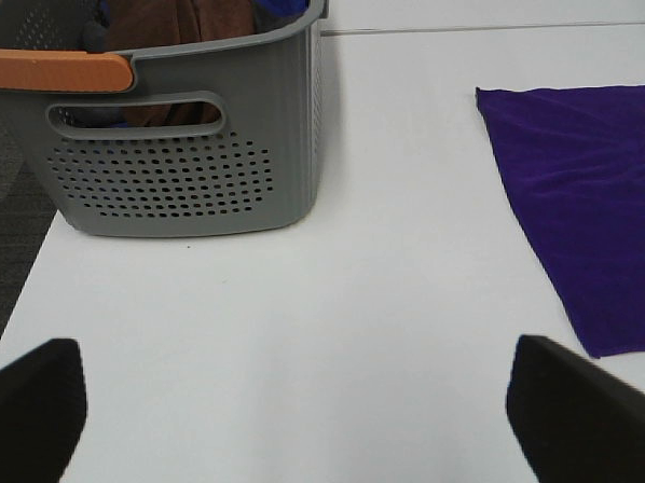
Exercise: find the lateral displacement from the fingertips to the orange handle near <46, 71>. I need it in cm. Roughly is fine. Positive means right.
-15
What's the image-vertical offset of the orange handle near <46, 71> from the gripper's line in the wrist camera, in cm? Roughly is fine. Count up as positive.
+5
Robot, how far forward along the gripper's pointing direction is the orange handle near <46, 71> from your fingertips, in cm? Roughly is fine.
25
